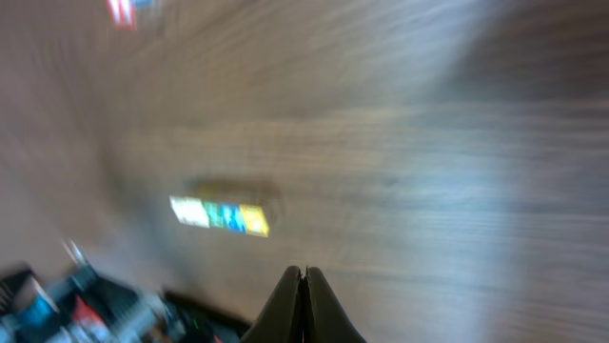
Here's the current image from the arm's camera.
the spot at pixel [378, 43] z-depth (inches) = 7.7
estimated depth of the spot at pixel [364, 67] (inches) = 8.2
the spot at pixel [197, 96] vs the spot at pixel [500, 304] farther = spot at pixel [197, 96]
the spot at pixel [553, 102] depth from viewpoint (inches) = 6.6
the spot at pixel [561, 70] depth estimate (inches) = 6.3
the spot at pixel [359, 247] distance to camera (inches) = 12.0
